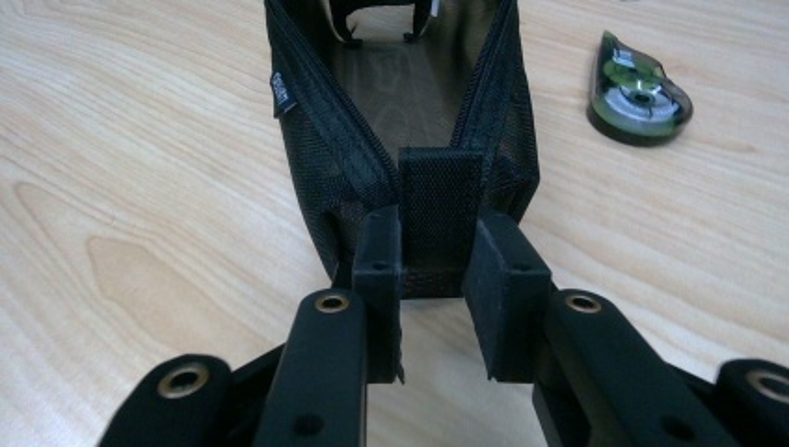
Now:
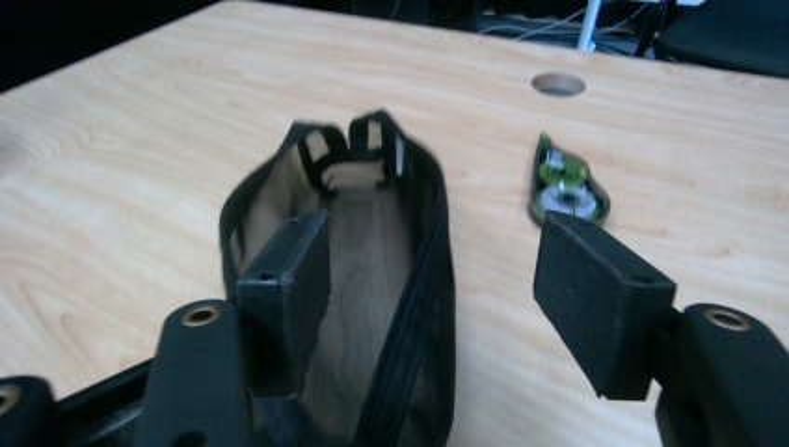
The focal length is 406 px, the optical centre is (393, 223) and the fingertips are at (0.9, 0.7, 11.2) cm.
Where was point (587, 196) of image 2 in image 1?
[663, 99]
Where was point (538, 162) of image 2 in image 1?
[602, 61]
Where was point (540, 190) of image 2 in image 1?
[606, 89]
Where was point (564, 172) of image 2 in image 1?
[636, 70]
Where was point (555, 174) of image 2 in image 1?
[624, 72]
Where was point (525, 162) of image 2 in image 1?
[584, 63]
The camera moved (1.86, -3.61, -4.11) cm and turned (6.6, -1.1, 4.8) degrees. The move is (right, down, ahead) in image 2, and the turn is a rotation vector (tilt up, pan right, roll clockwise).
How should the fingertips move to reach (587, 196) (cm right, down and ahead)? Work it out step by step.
Match in image 1: (663, 99)
Lens distortion: small
With the camera's turn undone = (663, 99) rotated by (-6.6, 1.1, -4.8) degrees = (657, 126)
Parallax in x = 657 - 587 = 70 px
Pixels from centre = 657 - 393 = 264 px
Depth = (focal length × move right - pixels from centre × move ahead) / parallax = (406 × 1.86 - 264 × (-4.11)) / 70 = (755.16 - (-1085.04)) / 70 = 1840.2 / 70 = 26.3 cm
Right of the camera = (x - centre x) × depth / focal length = (587 - 393) × 26.3 / 406 = 12.6 cm
Down from the camera = (y - centre y) × depth / focal length = (196 - 223) × 26.3 / 406 = -1.7 cm
From the fingertips = (right, down, depth) - fingertips = (12.6, -1.7, 26.3) - (0.9, 0.7, 11.2) = (11.7, -2.4, 15.1) cm
Would closing now pinch that exact spot? no
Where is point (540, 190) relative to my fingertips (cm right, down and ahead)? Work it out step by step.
Match in image 1: (606, 89)
Lens distortion: small
With the camera's turn undone = (606, 89) rotated by (-6.6, 1.1, -4.8) degrees = (599, 121)
Parallax in y = 121 - 190 = -69 px
Pixels from centre = 121 - 223 = -102 px
Depth = (focal length × move down - pixels from centre × move ahead) / parallax = (406 × (-3.61) - (-102) × (-4.11)) / (-69) = (-1465.66 - 419.22) / (-69) = -1884.88 / (-69) = 27.3 cm
Right of the camera = (x - centre x) × depth / focal length = (540 - 393) × 27.3 / 406 = 9.9 cm
Down from the camera = (y - centre y) × depth / focal length = (190 - 223) × 27.3 / 406 = -2.2 cm
From the fingertips = (right, down, depth) - fingertips = (9.9, -2.2, 27.3) - (0.9, 0.7, 11.2) = (9.0, -2.9, 16.1) cm
Would closing now pinch that exact spot? no
